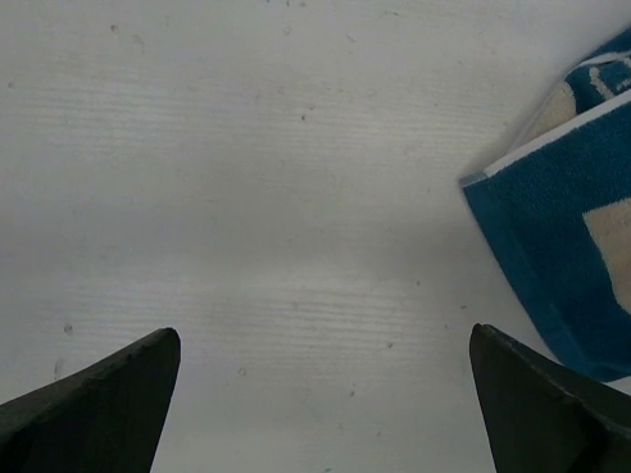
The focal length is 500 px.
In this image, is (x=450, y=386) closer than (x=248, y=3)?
No

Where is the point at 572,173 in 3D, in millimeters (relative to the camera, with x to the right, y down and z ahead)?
(140, -34, 263)

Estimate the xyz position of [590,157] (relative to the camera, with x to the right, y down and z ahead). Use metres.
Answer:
(0.148, -0.043, 0.259)

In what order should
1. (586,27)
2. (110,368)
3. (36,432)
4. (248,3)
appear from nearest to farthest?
(36,432) → (110,368) → (248,3) → (586,27)

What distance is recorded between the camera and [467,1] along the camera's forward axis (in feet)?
0.90

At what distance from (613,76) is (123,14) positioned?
0.26m

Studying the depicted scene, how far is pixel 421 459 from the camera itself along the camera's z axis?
300mm

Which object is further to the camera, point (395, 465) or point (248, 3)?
point (395, 465)

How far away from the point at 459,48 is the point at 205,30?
0.448 feet

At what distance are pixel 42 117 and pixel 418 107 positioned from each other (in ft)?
0.63

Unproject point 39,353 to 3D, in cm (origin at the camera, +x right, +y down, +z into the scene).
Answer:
(-14.1, 6.0, 26.4)

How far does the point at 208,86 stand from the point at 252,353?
14.4cm

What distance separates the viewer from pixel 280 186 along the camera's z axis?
271mm

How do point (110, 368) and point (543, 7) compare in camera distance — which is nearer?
point (110, 368)

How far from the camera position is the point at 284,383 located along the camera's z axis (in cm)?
28.3

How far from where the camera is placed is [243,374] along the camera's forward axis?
280mm

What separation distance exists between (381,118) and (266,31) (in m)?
0.07

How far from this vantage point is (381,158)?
0.907ft

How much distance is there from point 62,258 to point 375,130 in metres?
0.17

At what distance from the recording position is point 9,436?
7.7 cm

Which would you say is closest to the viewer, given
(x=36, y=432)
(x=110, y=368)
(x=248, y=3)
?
(x=36, y=432)

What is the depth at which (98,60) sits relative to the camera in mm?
253

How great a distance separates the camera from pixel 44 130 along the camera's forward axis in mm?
253
